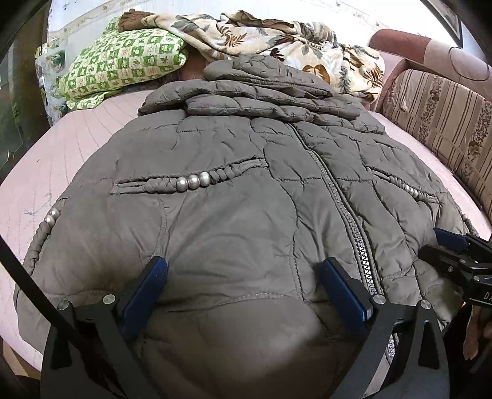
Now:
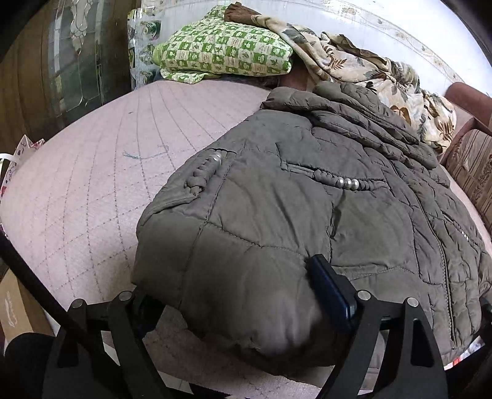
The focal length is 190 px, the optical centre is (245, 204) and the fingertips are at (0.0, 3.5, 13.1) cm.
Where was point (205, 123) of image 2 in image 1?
[86, 154]
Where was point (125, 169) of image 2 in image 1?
[24, 228]
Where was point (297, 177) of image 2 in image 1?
[126, 198]
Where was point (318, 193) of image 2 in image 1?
[146, 211]
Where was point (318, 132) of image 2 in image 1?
[184, 123]
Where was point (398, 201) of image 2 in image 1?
[276, 181]
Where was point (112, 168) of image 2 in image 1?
[17, 229]
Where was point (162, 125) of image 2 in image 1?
[54, 168]
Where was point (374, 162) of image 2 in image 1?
[257, 134]
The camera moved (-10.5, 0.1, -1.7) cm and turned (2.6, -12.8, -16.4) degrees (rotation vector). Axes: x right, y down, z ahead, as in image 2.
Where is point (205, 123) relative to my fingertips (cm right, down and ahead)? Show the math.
In image 1: (86, 154)
Lens distortion: too large to triangulate
Depth by eye ≈ 29.2 cm
Right of the camera ≈ -6.6 cm
Down from the camera ≈ -13.6 cm
From the fingertips = (right, down, depth) - fingertips = (-6.6, -13.6, 29.2) - (0.0, 3.5, 13.1) = (-6.6, -17.1, 16.1) cm
Between the fingers? no
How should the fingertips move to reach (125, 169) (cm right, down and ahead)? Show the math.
In image 1: (24, 228)
Lens distortion: too large to triangulate
Depth by eye ≈ 18.0 cm
Right of the camera ≈ -13.5 cm
Down from the camera ≈ -4.0 cm
From the fingertips = (right, down, depth) - fingertips = (-13.5, -4.0, 18.0) - (0.0, 3.5, 13.1) = (-13.5, -7.5, 4.9) cm
Between the fingers? no
